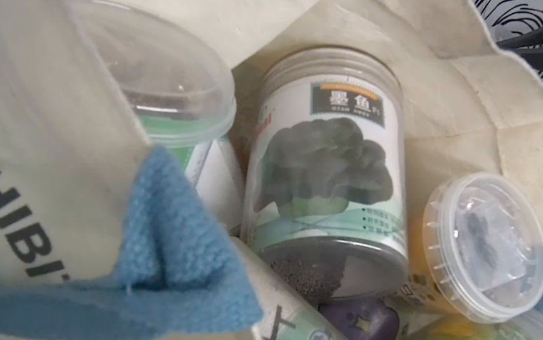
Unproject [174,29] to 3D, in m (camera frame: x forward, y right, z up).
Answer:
(0.173, -0.037, 0.049)

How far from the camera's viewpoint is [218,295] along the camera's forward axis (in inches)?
3.01

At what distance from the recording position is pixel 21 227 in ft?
0.348

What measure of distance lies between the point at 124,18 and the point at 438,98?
0.157 m

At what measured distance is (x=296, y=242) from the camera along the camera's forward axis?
0.180 meters

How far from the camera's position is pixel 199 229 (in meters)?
0.079

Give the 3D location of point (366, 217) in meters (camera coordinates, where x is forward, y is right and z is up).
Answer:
(0.182, 0.041, -0.020)

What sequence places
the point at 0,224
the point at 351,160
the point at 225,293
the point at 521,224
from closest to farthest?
the point at 225,293 → the point at 0,224 → the point at 351,160 → the point at 521,224

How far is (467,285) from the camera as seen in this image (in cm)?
18.9

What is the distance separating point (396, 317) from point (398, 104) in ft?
0.340

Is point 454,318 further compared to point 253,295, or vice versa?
point 454,318

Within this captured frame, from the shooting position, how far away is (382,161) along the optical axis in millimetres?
195

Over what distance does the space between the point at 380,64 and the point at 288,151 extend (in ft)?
0.217

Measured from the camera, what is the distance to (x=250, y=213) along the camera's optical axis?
195 mm

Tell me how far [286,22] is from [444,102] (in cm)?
9.7

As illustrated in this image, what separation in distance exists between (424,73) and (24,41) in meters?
0.183

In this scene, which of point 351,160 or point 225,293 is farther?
point 351,160

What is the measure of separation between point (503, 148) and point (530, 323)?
90mm

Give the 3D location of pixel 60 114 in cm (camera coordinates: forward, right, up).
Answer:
(9.0, -4.3, 1.0)

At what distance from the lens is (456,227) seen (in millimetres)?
199

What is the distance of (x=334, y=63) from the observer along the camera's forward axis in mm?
208

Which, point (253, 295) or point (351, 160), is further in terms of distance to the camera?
point (351, 160)

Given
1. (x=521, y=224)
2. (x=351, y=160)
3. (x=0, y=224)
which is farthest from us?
(x=521, y=224)
